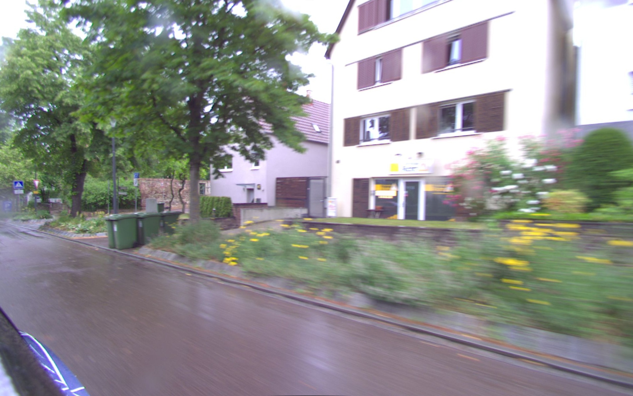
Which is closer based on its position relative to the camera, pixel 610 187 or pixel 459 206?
pixel 610 187

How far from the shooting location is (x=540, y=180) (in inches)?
356

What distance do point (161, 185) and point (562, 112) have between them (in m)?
32.1

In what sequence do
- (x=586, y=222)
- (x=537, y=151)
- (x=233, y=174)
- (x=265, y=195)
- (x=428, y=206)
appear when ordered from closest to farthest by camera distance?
(x=586, y=222)
(x=537, y=151)
(x=428, y=206)
(x=265, y=195)
(x=233, y=174)

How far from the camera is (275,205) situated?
21.2m

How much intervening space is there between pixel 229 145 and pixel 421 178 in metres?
7.94

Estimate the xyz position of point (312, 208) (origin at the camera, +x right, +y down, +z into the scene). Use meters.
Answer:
(0.03, 0.64, 19.07)

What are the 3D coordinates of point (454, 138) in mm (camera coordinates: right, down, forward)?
(5490, -2171, 12649)

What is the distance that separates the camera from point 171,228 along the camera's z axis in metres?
10.4

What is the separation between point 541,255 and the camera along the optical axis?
3.92 m

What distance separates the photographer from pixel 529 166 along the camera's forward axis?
8.30 metres

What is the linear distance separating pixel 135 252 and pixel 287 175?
43.3 ft

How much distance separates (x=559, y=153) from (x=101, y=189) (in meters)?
34.0

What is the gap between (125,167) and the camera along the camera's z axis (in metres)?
18.8

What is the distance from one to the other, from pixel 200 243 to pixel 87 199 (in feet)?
90.5

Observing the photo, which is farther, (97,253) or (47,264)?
(97,253)

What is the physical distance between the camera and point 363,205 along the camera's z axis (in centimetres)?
1556

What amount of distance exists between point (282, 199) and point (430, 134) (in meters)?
10.2

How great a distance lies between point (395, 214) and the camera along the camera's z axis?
14701mm

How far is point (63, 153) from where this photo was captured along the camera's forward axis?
21205 mm

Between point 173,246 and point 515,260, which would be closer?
point 515,260

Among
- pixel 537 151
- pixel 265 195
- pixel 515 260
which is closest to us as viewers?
pixel 515 260

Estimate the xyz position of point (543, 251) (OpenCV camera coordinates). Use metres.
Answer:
(2.34, 0.53, 3.33)
